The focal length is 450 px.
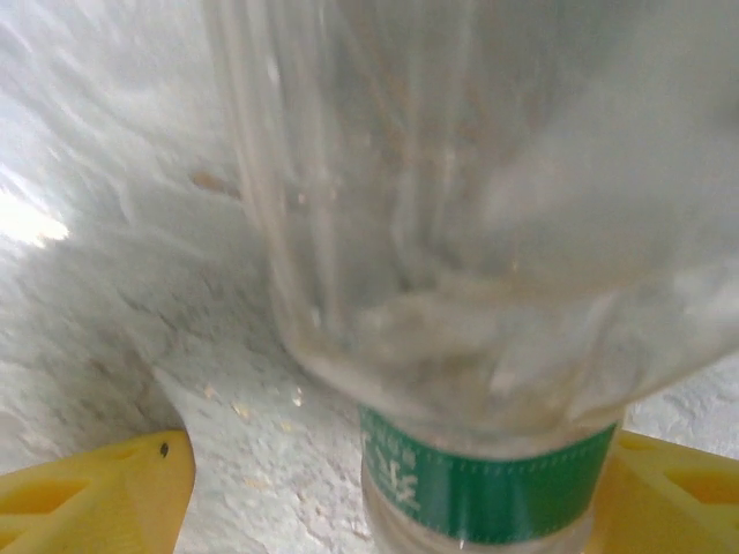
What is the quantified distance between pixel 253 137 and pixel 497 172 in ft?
0.142

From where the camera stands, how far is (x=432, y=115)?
0.075 metres

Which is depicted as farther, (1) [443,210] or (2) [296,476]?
(2) [296,476]

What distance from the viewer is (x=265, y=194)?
0.076 m

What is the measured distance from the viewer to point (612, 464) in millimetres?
73

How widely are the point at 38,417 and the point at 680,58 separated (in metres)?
0.136

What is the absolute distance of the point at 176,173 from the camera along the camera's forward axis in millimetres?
72

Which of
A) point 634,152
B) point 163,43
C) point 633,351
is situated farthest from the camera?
point 633,351

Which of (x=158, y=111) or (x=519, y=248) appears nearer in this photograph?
(x=158, y=111)

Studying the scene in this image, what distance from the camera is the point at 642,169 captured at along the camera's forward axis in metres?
0.089

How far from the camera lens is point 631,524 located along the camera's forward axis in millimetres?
69

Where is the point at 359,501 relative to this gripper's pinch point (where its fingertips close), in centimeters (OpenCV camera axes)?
(-0.4, 2.0, 1.7)

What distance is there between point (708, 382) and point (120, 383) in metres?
0.144

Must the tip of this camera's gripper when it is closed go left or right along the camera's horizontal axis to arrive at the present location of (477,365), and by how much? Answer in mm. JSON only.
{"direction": "right", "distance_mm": 20}

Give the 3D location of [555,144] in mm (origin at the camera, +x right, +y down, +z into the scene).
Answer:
(34, -24, 83)

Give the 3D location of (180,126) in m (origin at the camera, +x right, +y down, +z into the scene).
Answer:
(-0.029, -0.023, 0.069)

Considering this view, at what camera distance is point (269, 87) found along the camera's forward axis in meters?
0.070

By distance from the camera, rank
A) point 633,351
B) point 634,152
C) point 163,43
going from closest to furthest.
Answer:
point 163,43 < point 634,152 < point 633,351

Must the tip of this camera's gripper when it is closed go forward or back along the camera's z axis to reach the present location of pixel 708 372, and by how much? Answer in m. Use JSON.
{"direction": "forward", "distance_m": 0.027}

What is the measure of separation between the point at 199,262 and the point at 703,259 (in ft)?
0.362

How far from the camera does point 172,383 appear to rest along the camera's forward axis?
0.086m

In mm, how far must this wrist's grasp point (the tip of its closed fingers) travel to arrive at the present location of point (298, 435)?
18

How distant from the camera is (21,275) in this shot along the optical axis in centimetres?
7.3

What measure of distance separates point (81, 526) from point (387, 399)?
54mm

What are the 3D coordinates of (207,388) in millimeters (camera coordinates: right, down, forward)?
(-32, 22, 88)

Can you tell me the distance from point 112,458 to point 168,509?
0.052 feet
